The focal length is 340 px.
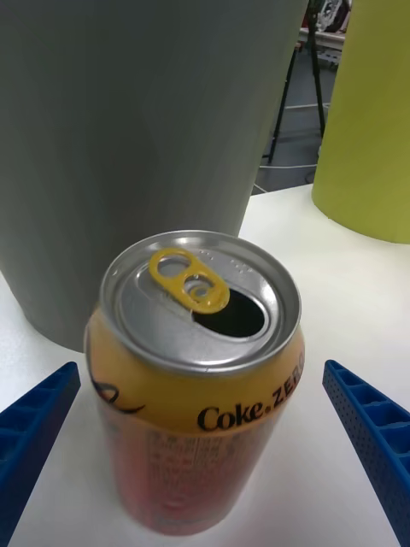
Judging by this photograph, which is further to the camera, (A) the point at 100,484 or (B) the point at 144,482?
(A) the point at 100,484

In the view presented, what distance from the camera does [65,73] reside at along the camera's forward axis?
106 mm

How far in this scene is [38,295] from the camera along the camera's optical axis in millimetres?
195

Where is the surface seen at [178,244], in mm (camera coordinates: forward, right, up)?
(110, -8, 10)

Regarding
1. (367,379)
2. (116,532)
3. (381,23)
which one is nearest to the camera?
(116,532)

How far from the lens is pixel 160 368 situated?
3.10 inches

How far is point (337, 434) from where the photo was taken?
0.198 meters

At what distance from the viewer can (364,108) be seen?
303mm

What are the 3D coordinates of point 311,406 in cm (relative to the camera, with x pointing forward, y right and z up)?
(21.0, 6.8, -8.3)

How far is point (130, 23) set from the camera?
10.0 centimetres

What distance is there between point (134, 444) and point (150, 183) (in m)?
0.099

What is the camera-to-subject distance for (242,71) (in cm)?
12.9

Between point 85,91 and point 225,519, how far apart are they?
0.193 metres

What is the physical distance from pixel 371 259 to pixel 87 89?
313 mm

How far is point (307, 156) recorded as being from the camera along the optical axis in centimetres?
269.3

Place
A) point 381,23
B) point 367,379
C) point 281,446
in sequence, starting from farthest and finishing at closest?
point 381,23, point 367,379, point 281,446

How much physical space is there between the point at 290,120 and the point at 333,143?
3384 millimetres

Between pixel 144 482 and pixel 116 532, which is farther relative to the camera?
pixel 116 532

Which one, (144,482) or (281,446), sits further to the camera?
(281,446)

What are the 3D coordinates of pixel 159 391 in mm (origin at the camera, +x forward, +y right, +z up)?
(80, -11, -28)

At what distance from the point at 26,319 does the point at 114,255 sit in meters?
0.120

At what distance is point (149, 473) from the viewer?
0.104 meters

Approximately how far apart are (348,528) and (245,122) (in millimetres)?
200
